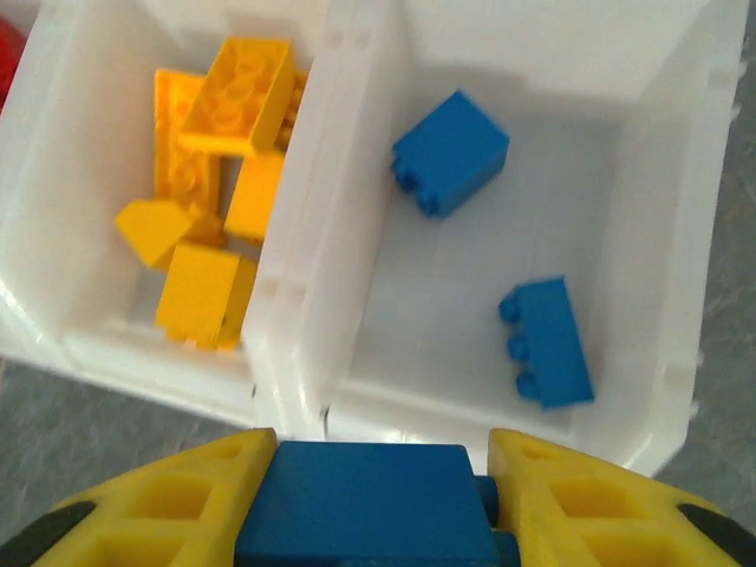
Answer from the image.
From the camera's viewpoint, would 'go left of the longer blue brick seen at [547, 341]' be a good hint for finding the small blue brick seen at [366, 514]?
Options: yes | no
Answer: yes
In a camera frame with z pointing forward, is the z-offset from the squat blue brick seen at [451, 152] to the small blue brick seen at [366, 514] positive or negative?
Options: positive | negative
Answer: negative
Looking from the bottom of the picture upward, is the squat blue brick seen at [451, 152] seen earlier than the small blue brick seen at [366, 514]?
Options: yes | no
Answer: no
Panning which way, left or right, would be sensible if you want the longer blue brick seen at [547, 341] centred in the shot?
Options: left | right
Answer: right
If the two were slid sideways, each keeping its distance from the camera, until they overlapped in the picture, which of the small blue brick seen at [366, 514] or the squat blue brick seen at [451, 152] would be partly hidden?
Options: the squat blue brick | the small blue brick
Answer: the squat blue brick
